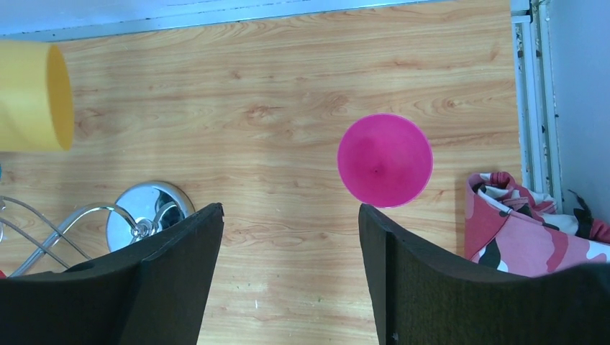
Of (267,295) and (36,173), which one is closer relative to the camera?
(267,295)

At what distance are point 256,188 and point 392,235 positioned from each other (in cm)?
37.1

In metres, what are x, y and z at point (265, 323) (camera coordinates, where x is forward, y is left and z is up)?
(0.436, 0.053, -0.216)

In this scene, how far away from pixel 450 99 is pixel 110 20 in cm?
57.9

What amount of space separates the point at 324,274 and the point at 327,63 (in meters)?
0.30

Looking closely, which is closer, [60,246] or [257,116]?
[257,116]

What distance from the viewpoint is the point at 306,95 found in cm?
45.8

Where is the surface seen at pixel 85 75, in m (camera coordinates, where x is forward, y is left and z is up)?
(0.530, 0.375, 0.165)

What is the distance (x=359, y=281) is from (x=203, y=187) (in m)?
0.27

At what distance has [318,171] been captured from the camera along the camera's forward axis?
44.4 cm

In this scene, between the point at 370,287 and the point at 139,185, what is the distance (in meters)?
0.45

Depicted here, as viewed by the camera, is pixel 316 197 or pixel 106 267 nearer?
pixel 106 267

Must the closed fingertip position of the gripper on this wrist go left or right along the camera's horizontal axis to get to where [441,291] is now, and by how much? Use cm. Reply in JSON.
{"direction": "right", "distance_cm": 3.3}

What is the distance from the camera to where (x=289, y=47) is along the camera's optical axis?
47.0cm

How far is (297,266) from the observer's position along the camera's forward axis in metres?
0.44

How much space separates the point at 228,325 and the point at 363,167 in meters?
0.33

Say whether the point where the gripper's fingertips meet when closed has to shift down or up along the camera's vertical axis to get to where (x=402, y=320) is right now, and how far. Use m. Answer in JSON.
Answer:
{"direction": "down", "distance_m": 0.021}

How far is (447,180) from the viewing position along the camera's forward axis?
16.25 inches

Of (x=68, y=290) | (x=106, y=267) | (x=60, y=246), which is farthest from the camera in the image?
(x=60, y=246)

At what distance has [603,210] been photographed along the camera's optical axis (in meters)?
0.36

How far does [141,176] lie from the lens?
49.2 cm

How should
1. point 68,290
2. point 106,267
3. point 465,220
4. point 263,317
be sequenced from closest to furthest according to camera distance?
point 68,290 → point 106,267 → point 465,220 → point 263,317

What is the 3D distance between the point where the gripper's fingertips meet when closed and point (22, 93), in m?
0.21

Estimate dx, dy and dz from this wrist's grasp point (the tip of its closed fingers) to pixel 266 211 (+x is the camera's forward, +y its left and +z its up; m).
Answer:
(0.302, 0.046, -0.040)

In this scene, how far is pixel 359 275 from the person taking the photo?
0.42 meters

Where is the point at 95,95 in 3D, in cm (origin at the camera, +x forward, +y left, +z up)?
(52.2, 35.3, 12.7)

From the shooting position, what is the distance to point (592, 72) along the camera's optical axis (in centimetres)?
36.9
